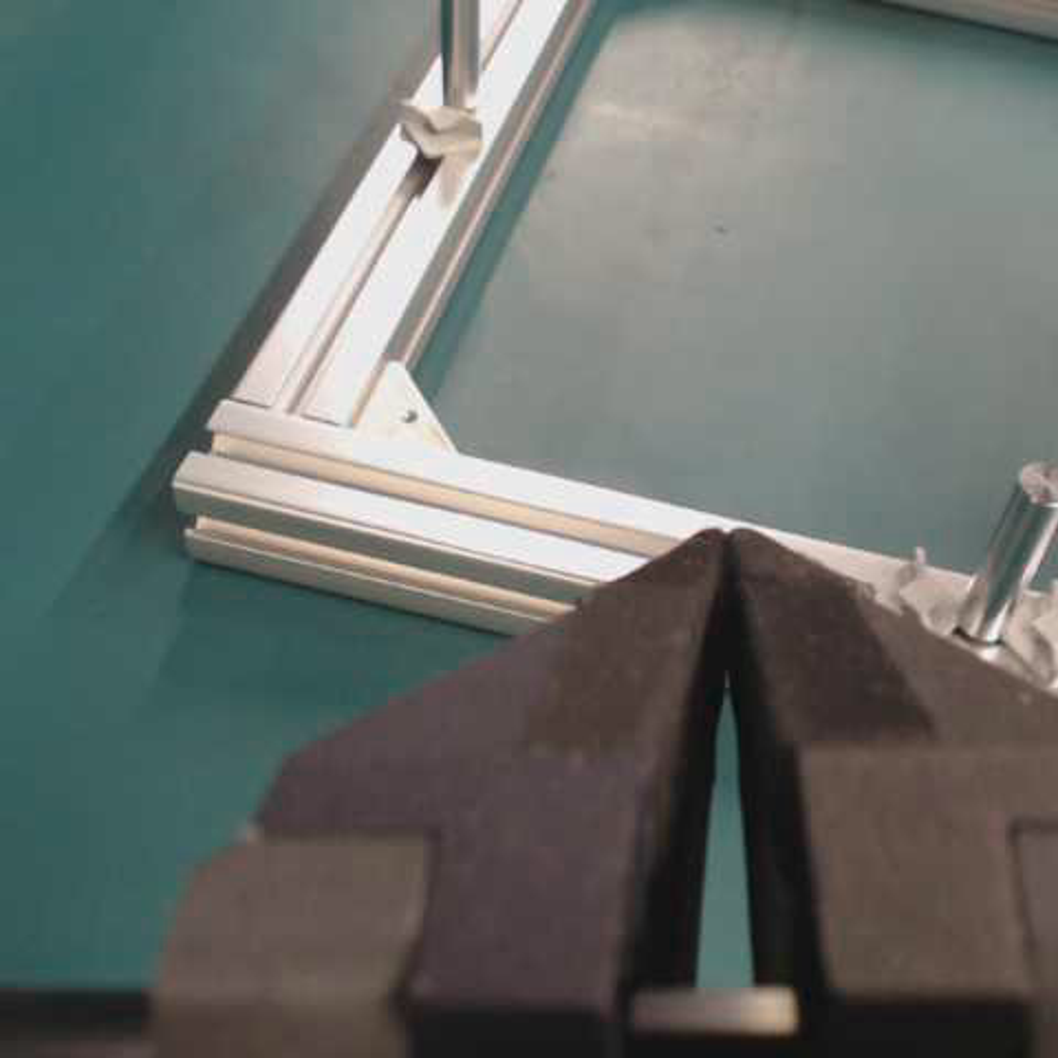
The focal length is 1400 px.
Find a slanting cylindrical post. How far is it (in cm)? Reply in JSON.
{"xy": [1021, 541], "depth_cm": 30.5}
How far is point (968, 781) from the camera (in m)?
0.08
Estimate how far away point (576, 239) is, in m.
0.45
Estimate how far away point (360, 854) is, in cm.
7.2
